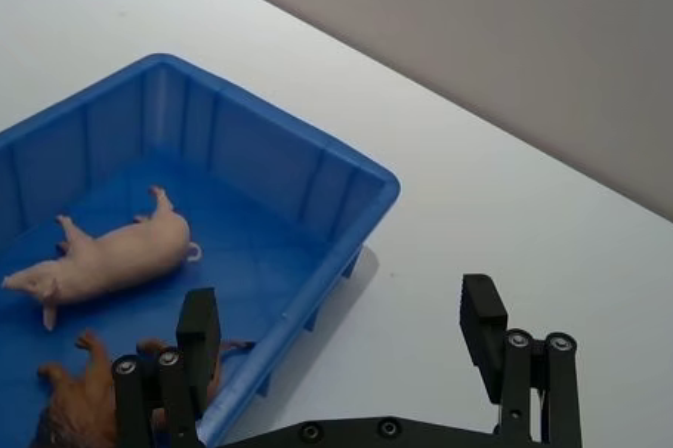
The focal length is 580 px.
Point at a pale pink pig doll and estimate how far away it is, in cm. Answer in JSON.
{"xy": [139, 252], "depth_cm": 30.3}
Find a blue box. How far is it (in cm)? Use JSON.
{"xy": [281, 201], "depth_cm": 37.2}
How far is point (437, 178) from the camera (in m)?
0.45
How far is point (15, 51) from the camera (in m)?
0.45
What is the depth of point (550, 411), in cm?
13.3
